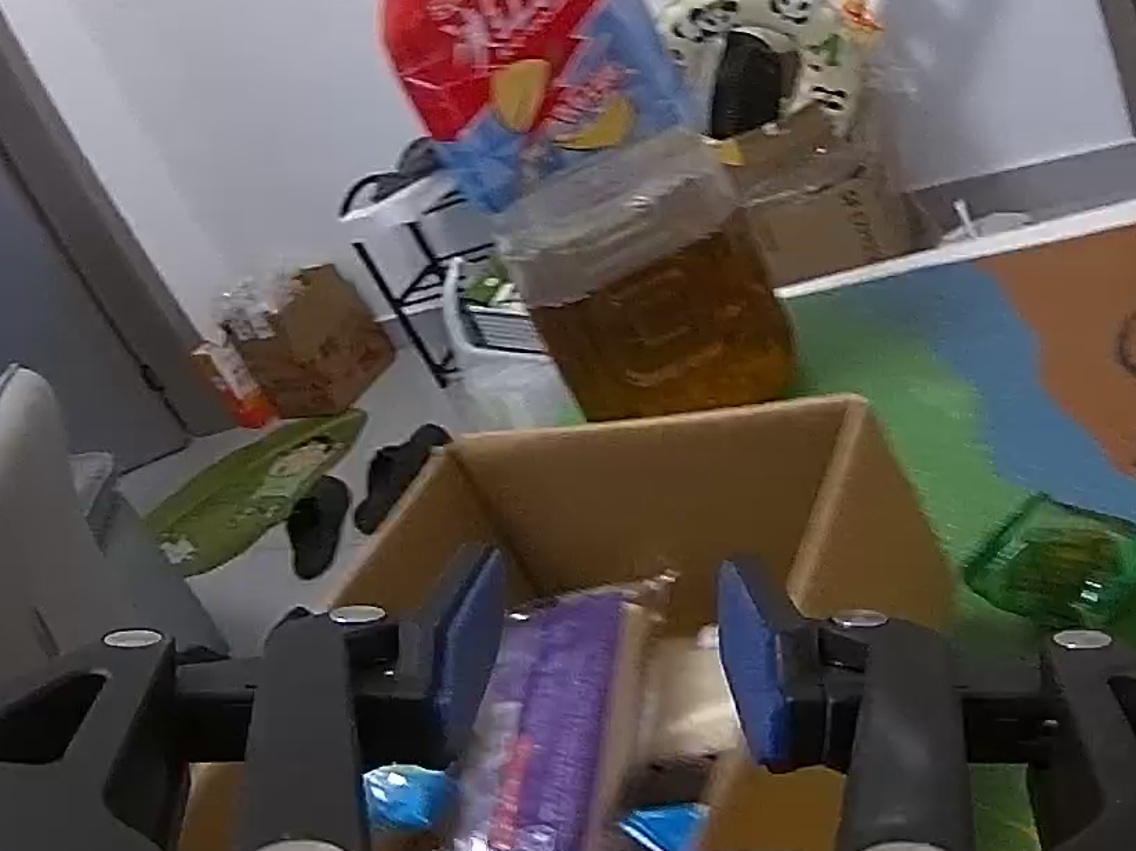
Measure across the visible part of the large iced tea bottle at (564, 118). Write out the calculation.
Physical span ≈ 9.8 cm
Edge pixels: (450, 171), (674, 68)
Span in the image = √((674 - 450)² + (171 - 68)²) = 247 px
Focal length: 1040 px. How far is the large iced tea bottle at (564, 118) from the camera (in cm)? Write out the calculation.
Depth = focal length · physical span / span in the image = 1040 · 9.8 / 247 = 41.3 cm
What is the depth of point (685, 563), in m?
0.321
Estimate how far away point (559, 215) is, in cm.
41.5
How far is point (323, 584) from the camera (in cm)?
187.3
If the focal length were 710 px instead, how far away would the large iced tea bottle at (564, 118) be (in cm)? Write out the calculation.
Depth = focal length · physical span / span in the image = 710 · 9.8 / 247 = 28.2 cm
